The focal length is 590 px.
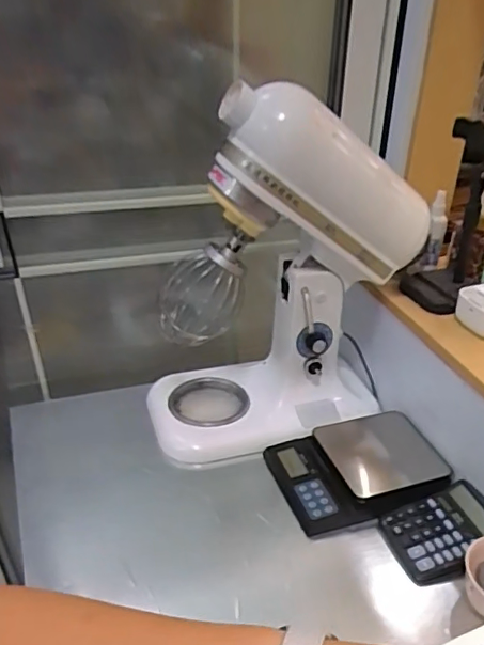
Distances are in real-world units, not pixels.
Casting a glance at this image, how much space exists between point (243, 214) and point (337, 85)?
24.5 cm

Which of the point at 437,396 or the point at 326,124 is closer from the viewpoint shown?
the point at 326,124

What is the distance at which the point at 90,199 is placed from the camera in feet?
3.28

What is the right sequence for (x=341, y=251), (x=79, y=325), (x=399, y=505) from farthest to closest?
(x=79, y=325), (x=341, y=251), (x=399, y=505)

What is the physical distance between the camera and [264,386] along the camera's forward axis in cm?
104.5

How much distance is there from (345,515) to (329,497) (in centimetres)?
3.8

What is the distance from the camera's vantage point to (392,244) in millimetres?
880

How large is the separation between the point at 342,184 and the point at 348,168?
0.02 metres

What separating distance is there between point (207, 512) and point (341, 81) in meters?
0.66

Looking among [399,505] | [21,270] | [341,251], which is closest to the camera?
[399,505]

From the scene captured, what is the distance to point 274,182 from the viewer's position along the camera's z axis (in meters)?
0.80

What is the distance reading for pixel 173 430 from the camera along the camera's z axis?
0.96 m

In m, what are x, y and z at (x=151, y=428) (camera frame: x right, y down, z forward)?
(-0.151, 0.182, 1.001)

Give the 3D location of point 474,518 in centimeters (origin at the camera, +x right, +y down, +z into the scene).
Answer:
(32.6, 27.2, 77.1)

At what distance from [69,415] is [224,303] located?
35.0cm

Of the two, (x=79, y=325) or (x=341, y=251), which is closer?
(x=341, y=251)

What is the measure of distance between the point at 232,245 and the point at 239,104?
0.599 ft

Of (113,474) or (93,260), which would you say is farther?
(93,260)

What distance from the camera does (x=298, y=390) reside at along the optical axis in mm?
999

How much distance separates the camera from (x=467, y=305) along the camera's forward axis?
0.86 m

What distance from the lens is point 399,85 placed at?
3.077ft

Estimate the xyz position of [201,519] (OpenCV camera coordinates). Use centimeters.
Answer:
(-6.2, 30.2, 88.0)

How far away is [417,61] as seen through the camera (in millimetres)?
930
